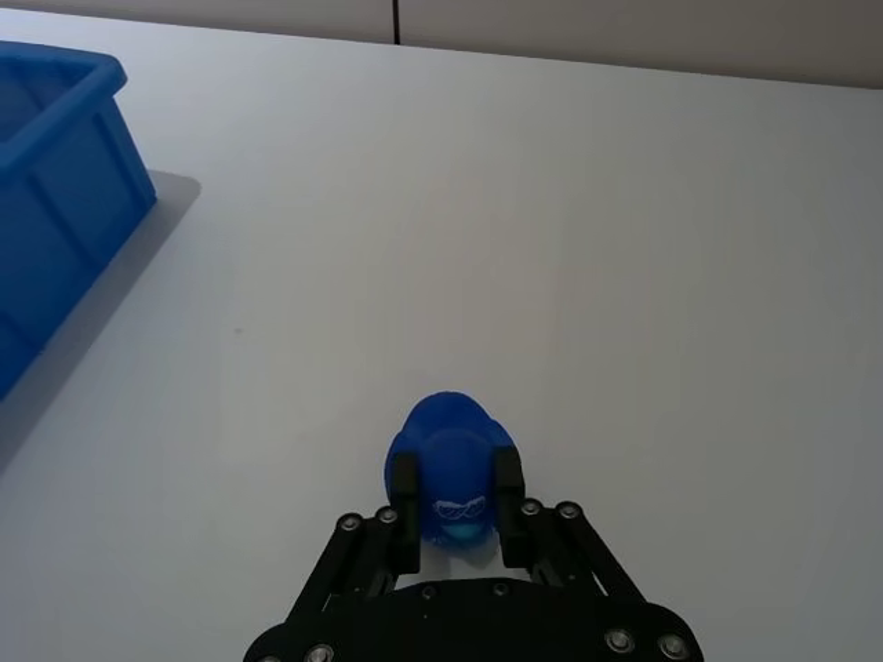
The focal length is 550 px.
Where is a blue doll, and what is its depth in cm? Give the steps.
Position in the image: (449, 430)
Endpoints: (427, 539), (464, 395)
Apparent size = √((464 - 427)² + (539 - 395)²) = 149 px
Physical size ≈ 4.7 cm
Distance from the camera = focal length · physical size / apparent size = 550 · 4.7 / 149 = 17.3 cm
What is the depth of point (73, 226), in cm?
23.8
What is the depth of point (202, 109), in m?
0.358
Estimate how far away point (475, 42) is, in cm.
41.4
